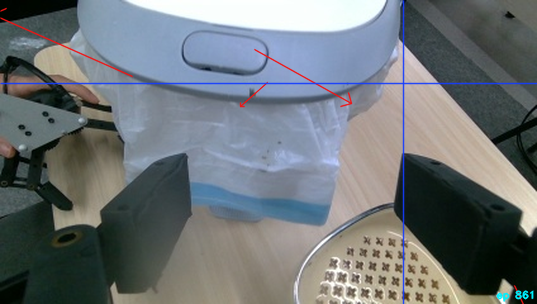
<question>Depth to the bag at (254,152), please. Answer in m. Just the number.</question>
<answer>0.157</answer>
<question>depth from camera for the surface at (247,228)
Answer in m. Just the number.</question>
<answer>0.340</answer>
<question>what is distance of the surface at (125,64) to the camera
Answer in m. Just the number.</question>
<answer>0.133</answer>
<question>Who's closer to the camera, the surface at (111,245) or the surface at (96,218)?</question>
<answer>surface at (111,245)</answer>
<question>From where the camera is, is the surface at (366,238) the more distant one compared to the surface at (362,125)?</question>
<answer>No</answer>
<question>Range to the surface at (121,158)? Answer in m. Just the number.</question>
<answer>0.372</answer>
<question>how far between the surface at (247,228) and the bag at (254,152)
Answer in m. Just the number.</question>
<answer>0.207</answer>
